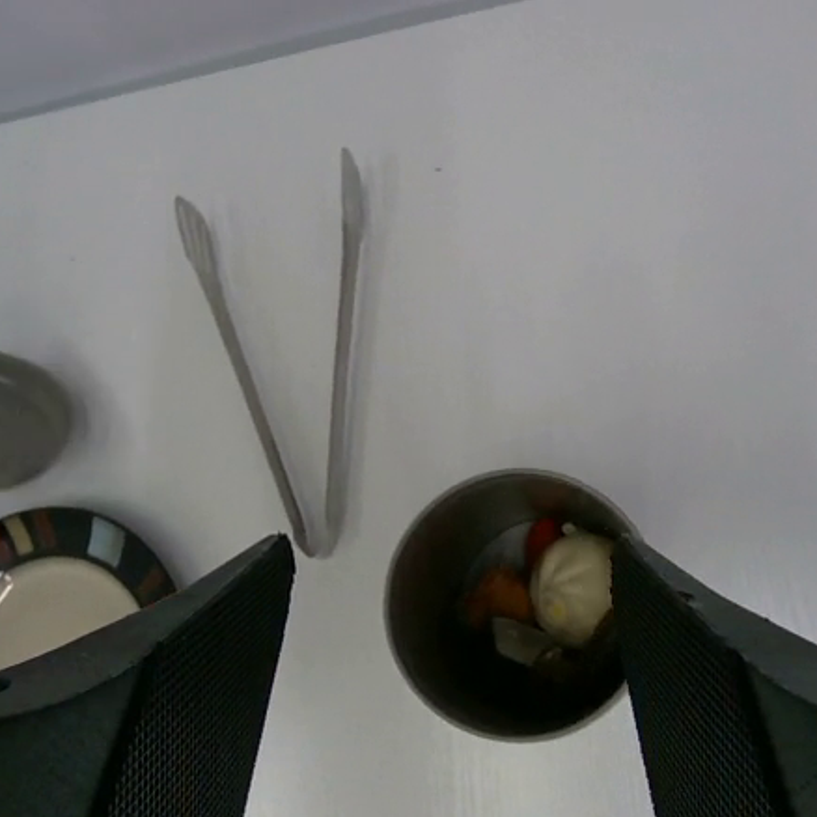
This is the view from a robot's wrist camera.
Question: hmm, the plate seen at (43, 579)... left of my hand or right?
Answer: Left.

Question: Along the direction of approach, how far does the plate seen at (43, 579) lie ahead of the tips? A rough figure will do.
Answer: 16 centimeters.

